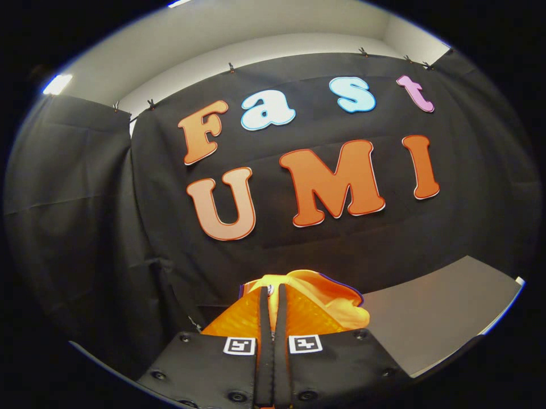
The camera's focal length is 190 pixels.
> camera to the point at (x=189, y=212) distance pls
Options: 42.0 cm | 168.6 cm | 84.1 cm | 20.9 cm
84.1 cm
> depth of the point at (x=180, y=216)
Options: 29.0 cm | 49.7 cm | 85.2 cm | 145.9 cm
85.2 cm
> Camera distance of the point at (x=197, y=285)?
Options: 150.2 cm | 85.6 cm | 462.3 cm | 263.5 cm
85.6 cm
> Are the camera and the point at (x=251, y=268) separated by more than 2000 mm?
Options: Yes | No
No
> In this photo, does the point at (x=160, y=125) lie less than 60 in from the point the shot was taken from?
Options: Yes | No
Yes
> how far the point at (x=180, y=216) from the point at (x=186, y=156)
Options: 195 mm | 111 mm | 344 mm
344 mm
